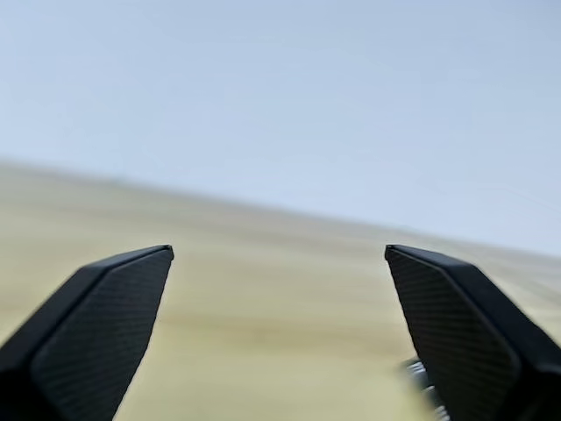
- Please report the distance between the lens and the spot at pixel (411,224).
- The image puts the spot at pixel (411,224) at a depth of 28.2 in.
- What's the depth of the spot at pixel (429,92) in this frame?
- In camera coordinates, the spot at pixel (429,92) has a depth of 23.9 in.
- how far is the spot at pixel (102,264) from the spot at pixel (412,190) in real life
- The Euclidean distance from the spot at pixel (412,190) to the spot at pixel (102,264) measures 28.7 in.
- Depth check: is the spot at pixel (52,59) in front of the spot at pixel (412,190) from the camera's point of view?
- yep
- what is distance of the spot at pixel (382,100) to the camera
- Looking through the camera, the spot at pixel (382,100) is about 23.8 in away.
